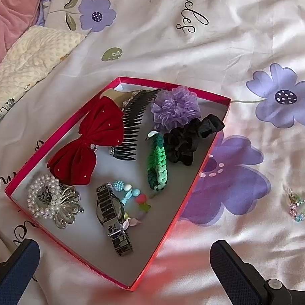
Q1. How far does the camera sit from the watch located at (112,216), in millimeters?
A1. 204 millimeters

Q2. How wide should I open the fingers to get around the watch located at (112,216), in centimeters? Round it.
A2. 3 centimeters

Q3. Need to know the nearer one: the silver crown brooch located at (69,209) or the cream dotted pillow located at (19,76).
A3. The silver crown brooch

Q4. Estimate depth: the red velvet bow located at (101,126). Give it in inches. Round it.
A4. 10 inches

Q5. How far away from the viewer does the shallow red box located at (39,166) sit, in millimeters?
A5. 282 millimeters

